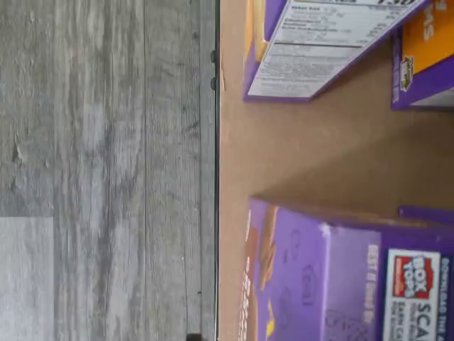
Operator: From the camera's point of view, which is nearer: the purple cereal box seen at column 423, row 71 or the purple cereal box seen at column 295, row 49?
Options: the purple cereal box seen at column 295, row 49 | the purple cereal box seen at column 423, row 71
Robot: the purple cereal box seen at column 295, row 49
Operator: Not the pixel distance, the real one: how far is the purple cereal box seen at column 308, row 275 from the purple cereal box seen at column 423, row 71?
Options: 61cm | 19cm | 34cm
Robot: 19cm
